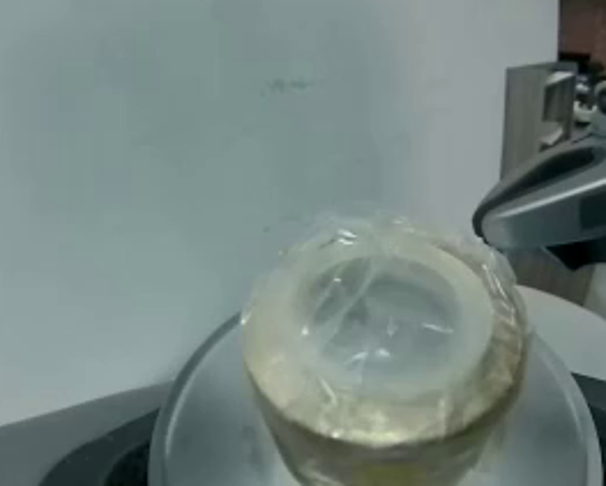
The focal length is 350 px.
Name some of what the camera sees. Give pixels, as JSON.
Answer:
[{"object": "small container", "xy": [383, 365]}]

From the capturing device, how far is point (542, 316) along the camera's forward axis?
430 millimetres

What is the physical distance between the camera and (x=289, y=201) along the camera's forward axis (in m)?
0.51

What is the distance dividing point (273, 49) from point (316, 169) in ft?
0.62

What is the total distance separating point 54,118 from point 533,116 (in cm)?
127.5

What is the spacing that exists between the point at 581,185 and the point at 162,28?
395 millimetres

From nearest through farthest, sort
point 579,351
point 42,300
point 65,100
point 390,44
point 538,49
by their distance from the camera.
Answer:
point 65,100
point 42,300
point 579,351
point 390,44
point 538,49

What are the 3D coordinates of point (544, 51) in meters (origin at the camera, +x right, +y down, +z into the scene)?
(1.156, -0.921, 1.280)

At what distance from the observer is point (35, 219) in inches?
11.96

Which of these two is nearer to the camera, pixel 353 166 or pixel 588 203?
pixel 588 203

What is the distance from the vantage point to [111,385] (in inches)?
15.98

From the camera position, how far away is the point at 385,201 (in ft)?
2.25

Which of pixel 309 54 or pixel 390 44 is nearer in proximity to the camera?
pixel 309 54

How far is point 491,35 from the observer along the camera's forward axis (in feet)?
2.71

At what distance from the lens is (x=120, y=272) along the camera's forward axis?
0.38 m

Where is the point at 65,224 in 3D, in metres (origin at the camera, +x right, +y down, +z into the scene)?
(-0.239, -0.014, 0.325)

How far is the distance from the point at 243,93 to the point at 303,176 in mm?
157

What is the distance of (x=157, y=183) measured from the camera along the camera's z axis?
1.239 feet
